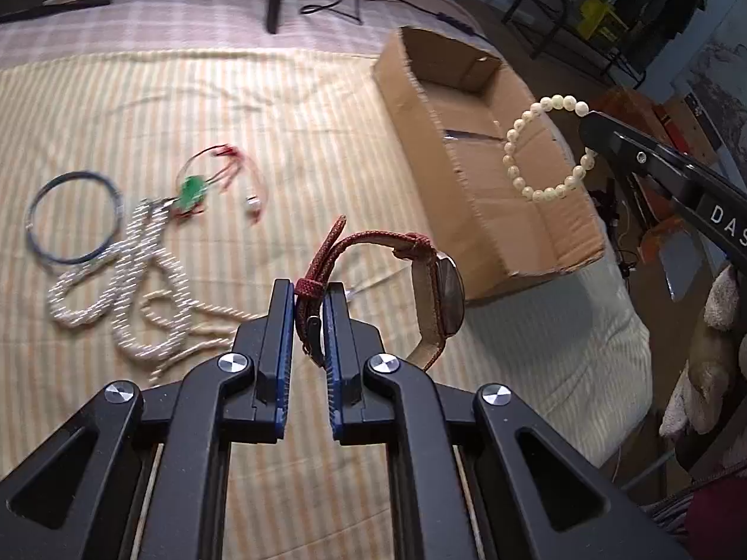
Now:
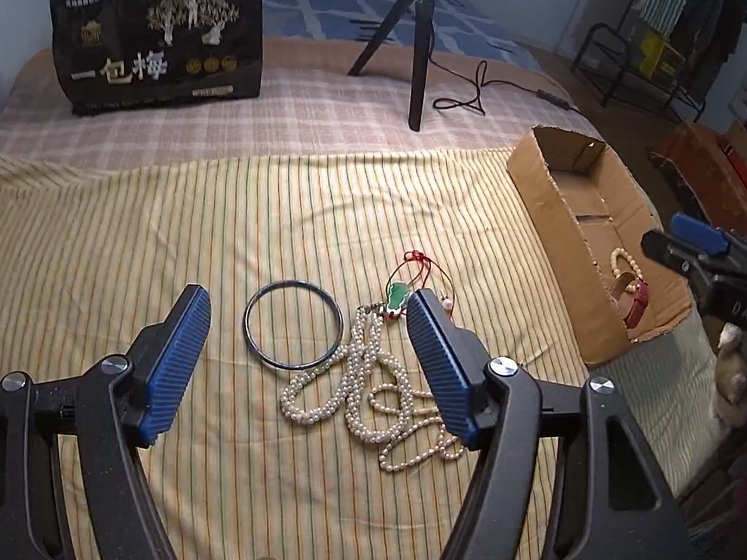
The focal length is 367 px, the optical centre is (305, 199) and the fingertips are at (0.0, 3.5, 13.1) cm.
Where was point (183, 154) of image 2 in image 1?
[21, 59]
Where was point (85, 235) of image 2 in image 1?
out of view
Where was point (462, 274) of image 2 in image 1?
[282, 173]
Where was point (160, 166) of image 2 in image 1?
out of view
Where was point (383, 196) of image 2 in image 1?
[203, 89]
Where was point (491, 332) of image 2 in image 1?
[311, 243]
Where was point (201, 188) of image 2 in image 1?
[25, 88]
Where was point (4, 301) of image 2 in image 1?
out of view
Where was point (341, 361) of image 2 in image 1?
[115, 259]
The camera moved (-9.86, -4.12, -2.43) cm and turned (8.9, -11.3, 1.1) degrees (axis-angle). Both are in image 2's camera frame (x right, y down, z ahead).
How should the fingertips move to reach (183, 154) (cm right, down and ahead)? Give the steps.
In image 1: (21, 59)
Lens distortion: too large to triangulate
Depth ≈ 34.2 cm
Right of the camera ≈ -11.9 cm
Down from the camera ≈ -4.4 cm
Offset = (right, down, depth) − fingertips = (-11.9, -4.4, 34.2) − (0.0, 3.5, 13.1) = (-11.9, -7.9, 21.1) cm
Is that point where the fingertips would close? no
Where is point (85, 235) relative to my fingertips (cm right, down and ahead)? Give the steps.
In image 1: out of view, so can't triangulate
Depth ≈ 26.5 cm
Right of the camera ≈ -18.3 cm
Down from the camera ≈ 3.0 cm
Offset = (right, down, depth) − fingertips = (-18.3, 3.0, 26.5) − (0.0, 3.5, 13.1) = (-18.3, -0.5, 13.4) cm
Is that point where the fingertips would close? no
